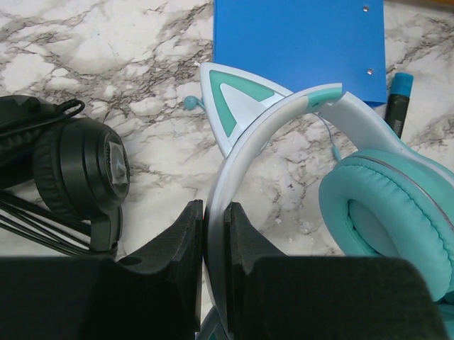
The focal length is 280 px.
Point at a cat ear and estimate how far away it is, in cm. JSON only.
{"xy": [237, 95], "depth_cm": 14.6}
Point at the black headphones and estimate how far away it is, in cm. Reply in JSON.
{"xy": [74, 159], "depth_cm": 22.8}
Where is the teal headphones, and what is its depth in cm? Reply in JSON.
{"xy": [386, 203], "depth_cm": 13.6}
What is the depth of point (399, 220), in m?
0.133
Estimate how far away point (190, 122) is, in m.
0.345
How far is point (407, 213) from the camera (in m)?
0.130
